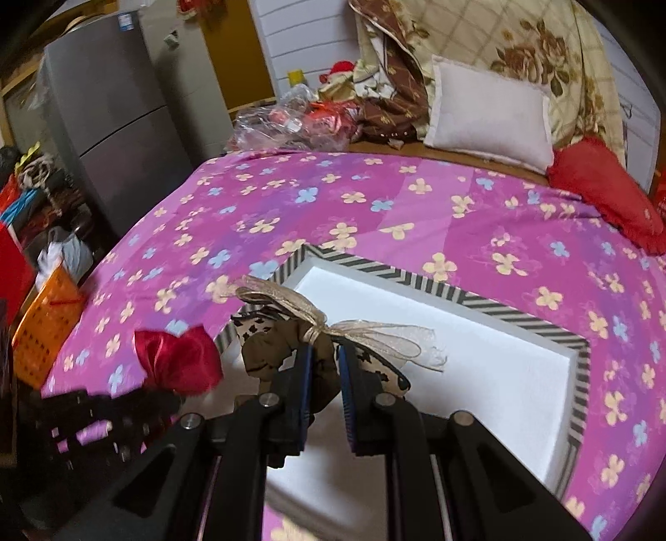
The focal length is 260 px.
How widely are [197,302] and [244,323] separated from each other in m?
0.200

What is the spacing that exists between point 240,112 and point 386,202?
1.923 feet

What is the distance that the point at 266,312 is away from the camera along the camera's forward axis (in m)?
0.147

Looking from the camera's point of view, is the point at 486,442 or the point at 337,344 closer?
the point at 486,442

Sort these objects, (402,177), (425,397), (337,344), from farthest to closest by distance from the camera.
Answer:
(402,177), (425,397), (337,344)

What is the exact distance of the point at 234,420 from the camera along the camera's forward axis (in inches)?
2.53

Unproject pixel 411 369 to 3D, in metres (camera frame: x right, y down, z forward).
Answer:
(0.078, 0.073, 0.202)

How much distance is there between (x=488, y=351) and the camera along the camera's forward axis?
193mm

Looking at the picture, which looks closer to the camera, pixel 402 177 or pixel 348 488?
pixel 348 488

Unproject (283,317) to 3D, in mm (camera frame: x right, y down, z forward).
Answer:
(-21, 18, 140)

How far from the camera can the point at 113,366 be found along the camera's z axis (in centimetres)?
26.7

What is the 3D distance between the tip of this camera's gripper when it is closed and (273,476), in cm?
13.0

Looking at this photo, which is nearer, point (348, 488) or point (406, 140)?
point (348, 488)

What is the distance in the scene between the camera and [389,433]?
0.064 m

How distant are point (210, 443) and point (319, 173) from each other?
524mm

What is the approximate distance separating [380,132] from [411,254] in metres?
0.542

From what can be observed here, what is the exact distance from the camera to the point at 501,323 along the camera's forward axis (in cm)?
19.4

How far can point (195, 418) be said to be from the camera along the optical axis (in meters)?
0.066

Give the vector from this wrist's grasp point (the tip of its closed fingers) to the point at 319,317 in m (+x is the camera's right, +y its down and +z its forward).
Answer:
(-0.002, -0.019, 0.006)

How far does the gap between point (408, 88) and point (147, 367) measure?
2.848 ft

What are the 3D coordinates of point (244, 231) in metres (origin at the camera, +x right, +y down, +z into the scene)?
(-0.127, -0.090, 0.405)

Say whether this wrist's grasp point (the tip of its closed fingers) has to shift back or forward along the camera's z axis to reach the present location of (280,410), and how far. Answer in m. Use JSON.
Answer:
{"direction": "back", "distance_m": 0.057}

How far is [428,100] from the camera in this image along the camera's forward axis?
58.8cm

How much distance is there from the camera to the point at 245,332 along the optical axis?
149 millimetres

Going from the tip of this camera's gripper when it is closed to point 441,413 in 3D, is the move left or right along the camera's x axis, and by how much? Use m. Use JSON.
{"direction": "right", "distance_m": 0.096}

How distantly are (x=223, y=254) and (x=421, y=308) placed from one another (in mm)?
295

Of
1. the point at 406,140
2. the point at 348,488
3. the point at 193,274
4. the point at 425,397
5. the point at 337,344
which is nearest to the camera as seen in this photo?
the point at 337,344
